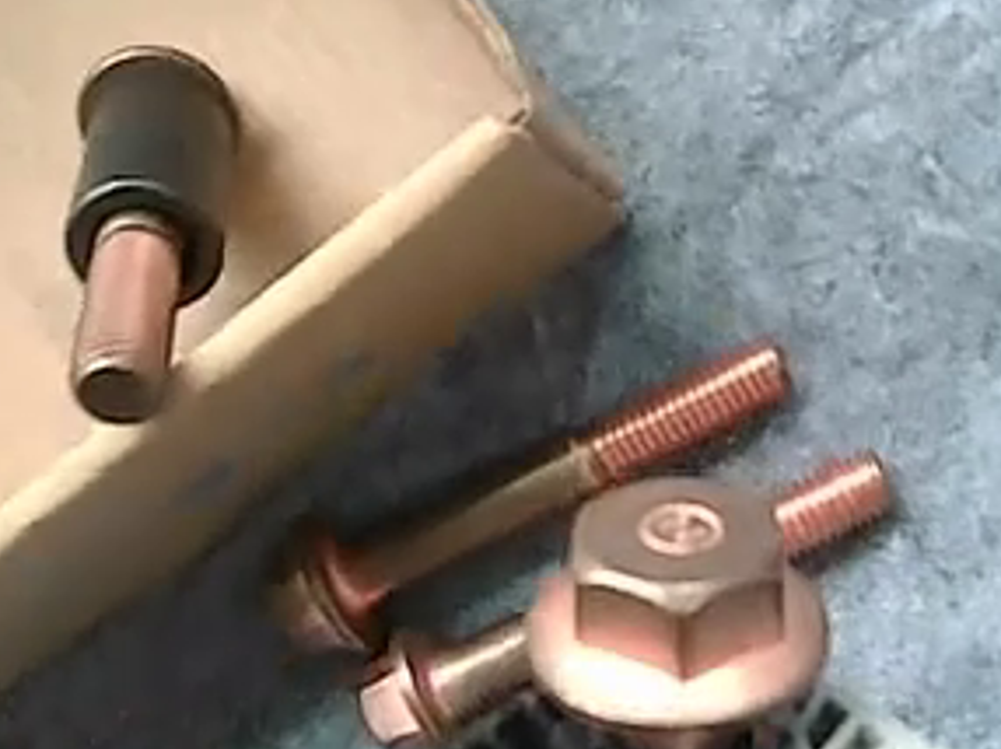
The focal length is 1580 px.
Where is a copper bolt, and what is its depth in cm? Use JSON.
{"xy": [334, 586], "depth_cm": 20.6}
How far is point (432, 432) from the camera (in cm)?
21.9
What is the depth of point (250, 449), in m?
0.197
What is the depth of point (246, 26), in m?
0.222
